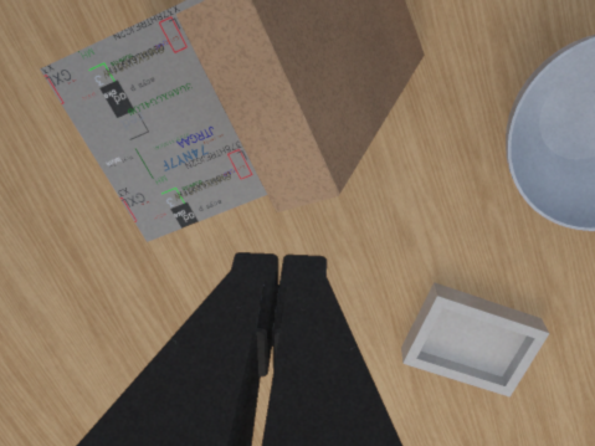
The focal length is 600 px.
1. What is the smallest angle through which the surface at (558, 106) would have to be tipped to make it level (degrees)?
0
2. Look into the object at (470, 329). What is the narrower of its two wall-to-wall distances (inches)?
2.1
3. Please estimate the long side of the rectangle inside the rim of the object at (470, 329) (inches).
3.2
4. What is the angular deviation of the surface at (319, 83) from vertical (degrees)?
17
